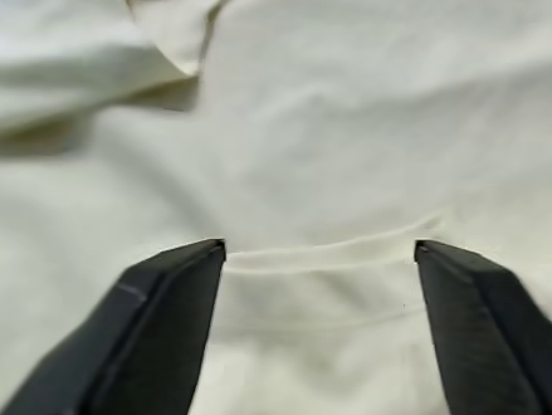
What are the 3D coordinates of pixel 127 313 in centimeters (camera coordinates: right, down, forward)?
(-2.4, 1.7, 6.5)

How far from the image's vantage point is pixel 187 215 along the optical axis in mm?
155

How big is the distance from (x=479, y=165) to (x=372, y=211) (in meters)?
0.053

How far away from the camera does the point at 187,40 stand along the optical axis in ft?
0.610

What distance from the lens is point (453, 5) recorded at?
19.2 centimetres

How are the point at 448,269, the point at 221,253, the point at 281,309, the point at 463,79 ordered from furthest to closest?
1. the point at 463,79
2. the point at 281,309
3. the point at 221,253
4. the point at 448,269

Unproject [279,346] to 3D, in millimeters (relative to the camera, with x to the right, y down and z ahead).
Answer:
(1, 49, 132)

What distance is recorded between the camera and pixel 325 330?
0.438ft

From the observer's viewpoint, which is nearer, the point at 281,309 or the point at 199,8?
the point at 281,309

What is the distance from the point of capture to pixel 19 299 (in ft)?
0.462

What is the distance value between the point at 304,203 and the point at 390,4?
11.7 centimetres

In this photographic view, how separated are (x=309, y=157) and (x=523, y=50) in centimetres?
12.4

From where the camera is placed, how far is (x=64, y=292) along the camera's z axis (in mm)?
142

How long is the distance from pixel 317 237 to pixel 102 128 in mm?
99

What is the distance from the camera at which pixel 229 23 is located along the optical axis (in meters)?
0.190

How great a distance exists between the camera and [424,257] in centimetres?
9.4

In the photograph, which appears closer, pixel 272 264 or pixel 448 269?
pixel 448 269

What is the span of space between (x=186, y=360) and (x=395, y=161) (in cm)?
11.7

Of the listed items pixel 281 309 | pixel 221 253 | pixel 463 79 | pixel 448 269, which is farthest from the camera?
pixel 463 79

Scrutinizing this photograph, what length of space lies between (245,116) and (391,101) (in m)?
0.066

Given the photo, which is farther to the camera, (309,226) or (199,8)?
(199,8)

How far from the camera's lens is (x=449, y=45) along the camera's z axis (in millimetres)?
182

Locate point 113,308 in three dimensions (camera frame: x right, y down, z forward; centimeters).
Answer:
(-2.7, 1.7, 6.7)
